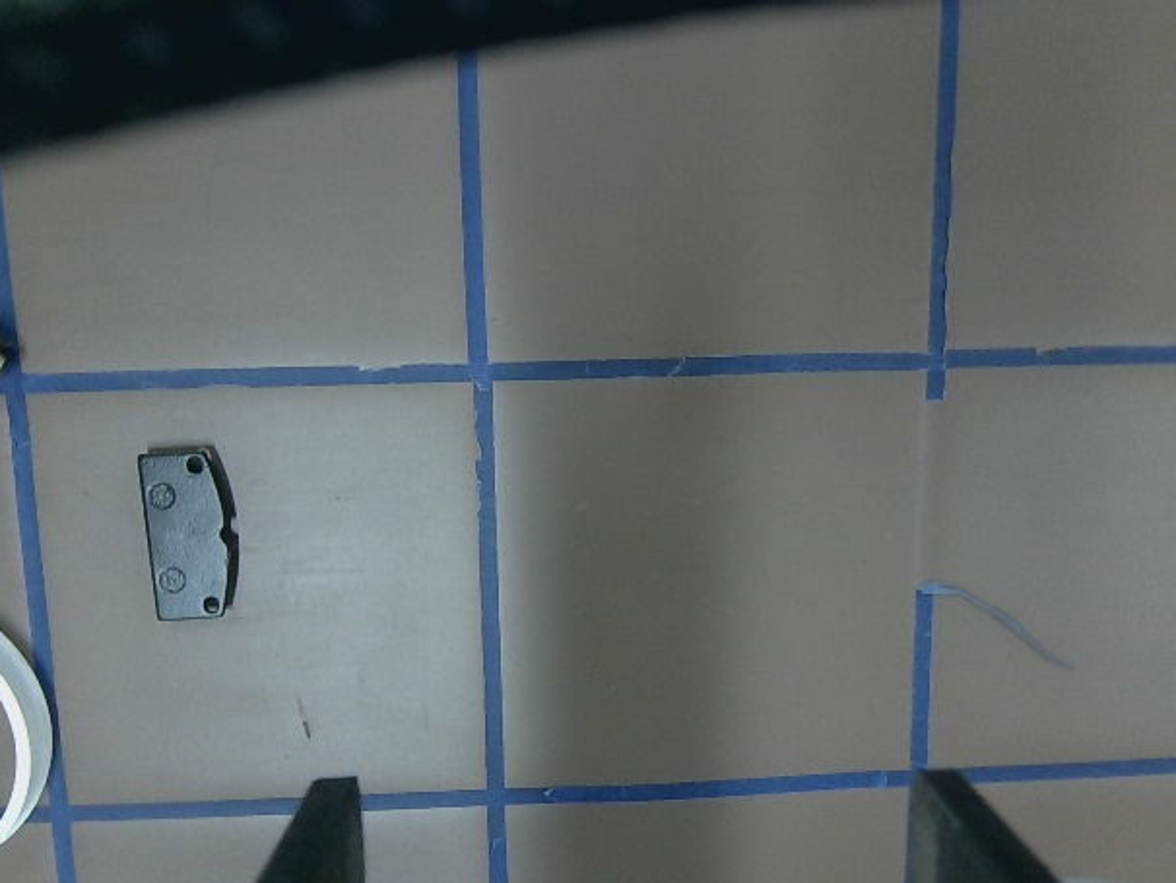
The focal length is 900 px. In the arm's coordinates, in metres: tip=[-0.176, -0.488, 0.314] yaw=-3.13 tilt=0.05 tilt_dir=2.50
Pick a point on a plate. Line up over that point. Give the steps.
Plate: pixel (191, 534)
Going straight down, the gripper lands at: (565, 491)
Error right in the image ~ -0.196 m
Error up in the image ~ -0.016 m
Image right, in the arm's axes = (cos(yaw), sin(yaw)) = (cos(-3.13), sin(-3.13)) = (-1.000, -0.012)
Image up, in the arm's axes = (-sin(yaw), cos(yaw)) = (0.012, -1.000)
Move = error right * image right + error up * image up = -0.196 * (-1.000, -0.012) + (-0.016) * (0.012, -1.000) = (0.196, 0.018) m
New position = tip + move = (-0.176, -0.488) + (0.196, 0.018) = (0.020, -0.470) m
Distance to move = sqrt(0.196**2 + 0.018**2) = 0.197 m
Lined up to begin with (within 0.02 m)? 0.197 >= 0.02, so no
